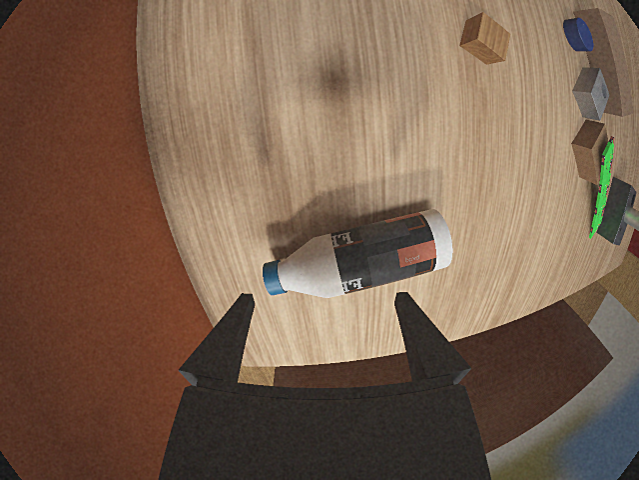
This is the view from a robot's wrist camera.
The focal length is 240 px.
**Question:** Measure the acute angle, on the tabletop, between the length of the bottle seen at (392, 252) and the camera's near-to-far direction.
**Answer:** 79°

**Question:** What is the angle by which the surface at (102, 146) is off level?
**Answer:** 90°

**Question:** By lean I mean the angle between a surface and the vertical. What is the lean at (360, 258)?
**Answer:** 57°

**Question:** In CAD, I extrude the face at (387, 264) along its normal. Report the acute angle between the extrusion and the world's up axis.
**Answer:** 12°

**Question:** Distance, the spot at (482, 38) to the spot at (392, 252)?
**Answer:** 8 in

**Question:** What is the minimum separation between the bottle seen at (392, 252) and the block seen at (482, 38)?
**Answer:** 6 in

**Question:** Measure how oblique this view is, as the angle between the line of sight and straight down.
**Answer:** 27°

